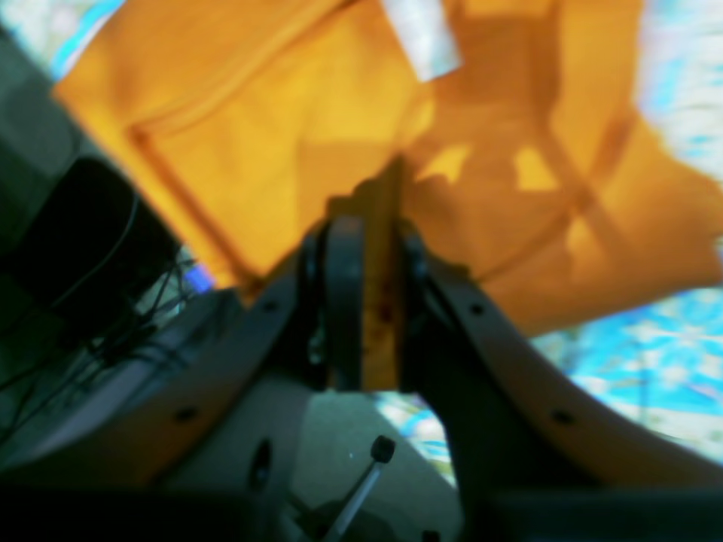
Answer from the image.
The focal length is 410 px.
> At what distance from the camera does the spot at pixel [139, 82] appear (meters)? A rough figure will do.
0.16 meters
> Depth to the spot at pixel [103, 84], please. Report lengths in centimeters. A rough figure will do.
16 centimeters
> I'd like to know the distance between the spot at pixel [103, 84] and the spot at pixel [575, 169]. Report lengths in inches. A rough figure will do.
7 inches
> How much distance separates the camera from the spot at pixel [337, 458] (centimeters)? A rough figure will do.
110 centimeters
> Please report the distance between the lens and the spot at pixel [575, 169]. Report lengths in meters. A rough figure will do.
0.14 meters
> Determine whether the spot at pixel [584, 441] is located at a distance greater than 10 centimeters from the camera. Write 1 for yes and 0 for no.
0
